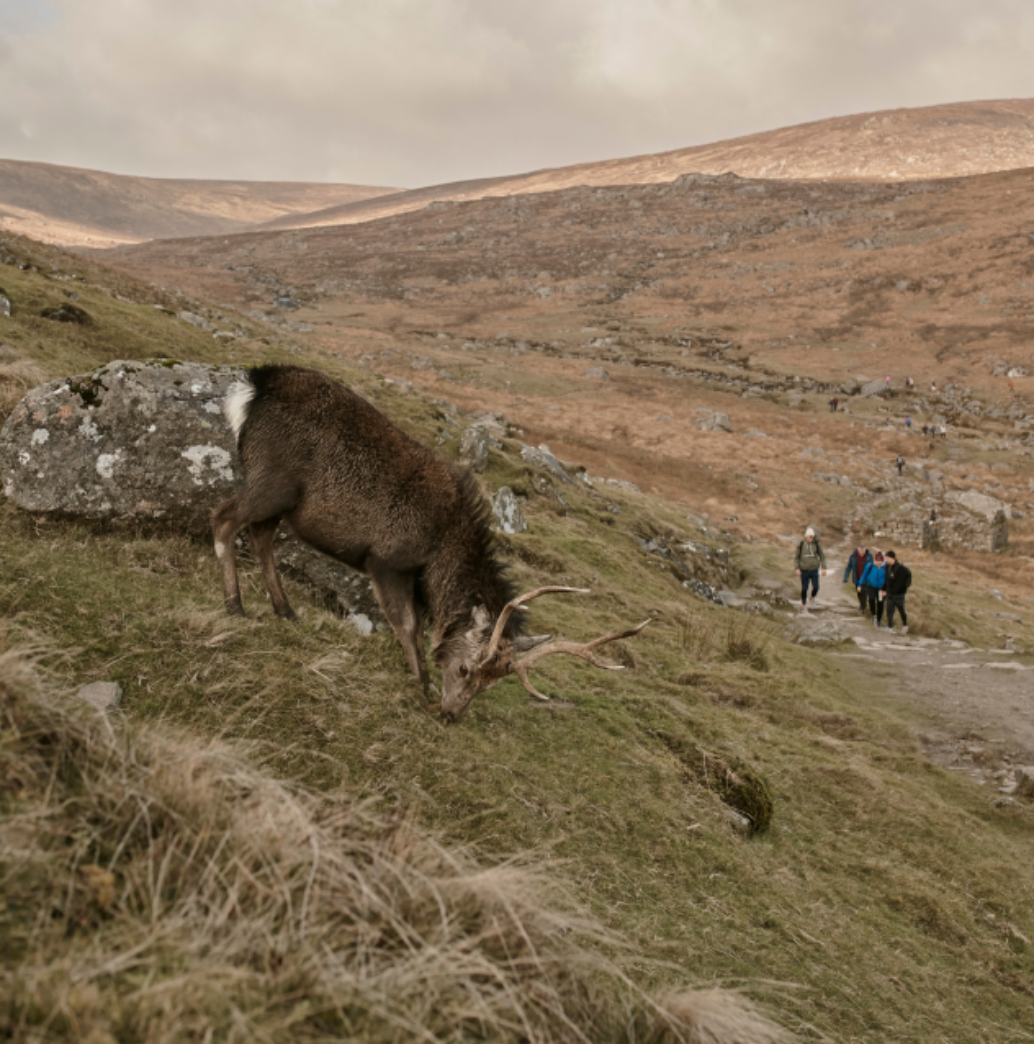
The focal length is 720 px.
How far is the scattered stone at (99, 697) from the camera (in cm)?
475.8
